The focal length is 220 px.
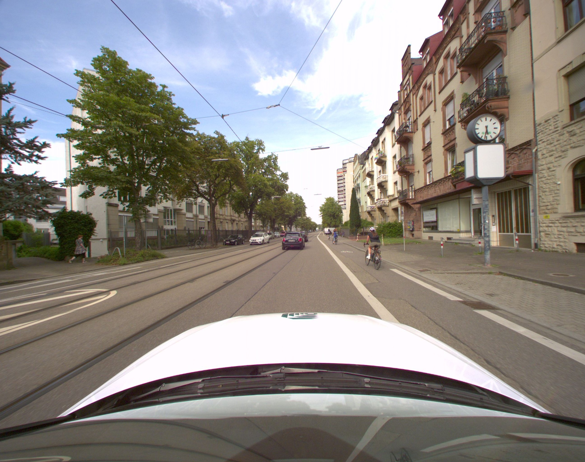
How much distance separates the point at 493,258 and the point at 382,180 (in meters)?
27.3

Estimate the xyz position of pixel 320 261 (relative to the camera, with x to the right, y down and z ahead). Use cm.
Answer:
(115, 153, 1060)

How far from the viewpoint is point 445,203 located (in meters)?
17.5

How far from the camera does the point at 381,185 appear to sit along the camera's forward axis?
110 ft

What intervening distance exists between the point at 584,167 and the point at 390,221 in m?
21.3

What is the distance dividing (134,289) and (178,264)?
503 cm

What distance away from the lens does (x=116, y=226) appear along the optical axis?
930 inches

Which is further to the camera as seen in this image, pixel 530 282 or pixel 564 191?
pixel 564 191

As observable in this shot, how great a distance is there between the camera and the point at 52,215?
1210 centimetres

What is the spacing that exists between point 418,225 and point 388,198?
30.3ft

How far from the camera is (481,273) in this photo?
22.5 feet

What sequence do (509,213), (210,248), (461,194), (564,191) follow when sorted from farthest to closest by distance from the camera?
(210,248), (461,194), (509,213), (564,191)

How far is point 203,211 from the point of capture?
41650mm

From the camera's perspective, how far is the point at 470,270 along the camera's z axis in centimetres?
711

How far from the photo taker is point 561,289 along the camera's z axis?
16.2 ft

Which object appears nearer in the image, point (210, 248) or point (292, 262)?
point (292, 262)

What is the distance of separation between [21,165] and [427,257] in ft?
71.2

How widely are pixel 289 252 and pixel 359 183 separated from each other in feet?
145

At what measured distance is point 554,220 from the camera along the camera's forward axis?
9.24m

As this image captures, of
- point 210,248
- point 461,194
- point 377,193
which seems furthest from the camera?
point 377,193

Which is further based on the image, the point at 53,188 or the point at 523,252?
the point at 53,188

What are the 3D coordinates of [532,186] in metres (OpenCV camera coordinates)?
(10.92, -1.98, 10.12)

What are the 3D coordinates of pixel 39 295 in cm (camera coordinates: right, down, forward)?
(-668, 169, 569)
